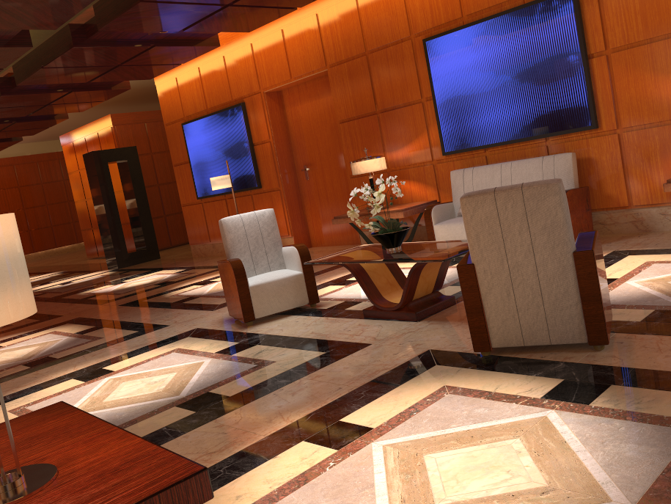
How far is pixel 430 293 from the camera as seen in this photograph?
16.9 ft

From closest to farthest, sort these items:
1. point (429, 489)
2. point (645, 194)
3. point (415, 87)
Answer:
point (429, 489), point (645, 194), point (415, 87)

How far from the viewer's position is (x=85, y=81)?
10140 millimetres

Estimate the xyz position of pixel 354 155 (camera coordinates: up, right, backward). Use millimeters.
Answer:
(1384, 274, -9229)

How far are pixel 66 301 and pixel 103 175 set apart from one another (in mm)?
4241

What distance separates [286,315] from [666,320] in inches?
128

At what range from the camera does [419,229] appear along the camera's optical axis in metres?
8.73

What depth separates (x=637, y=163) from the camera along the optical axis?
21.1 ft

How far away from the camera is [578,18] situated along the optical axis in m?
6.46

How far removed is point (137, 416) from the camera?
3.94 metres

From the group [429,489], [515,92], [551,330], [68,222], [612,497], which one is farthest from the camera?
[68,222]

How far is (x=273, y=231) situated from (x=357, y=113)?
3350mm

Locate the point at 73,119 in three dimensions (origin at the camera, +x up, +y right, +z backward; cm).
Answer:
(407, -801, -1994)

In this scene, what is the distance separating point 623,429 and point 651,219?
15.0ft

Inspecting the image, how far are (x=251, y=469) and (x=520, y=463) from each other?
1160 millimetres

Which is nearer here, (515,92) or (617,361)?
(617,361)

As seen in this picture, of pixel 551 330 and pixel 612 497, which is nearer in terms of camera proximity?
pixel 612 497

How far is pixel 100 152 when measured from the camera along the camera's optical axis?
1352 centimetres

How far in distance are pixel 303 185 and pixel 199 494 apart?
9.20 meters

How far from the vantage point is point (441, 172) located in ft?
26.9

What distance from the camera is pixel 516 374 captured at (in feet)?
11.1

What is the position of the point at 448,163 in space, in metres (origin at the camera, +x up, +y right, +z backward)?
(1.11, 1.42, -8.09)

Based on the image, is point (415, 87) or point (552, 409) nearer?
point (552, 409)
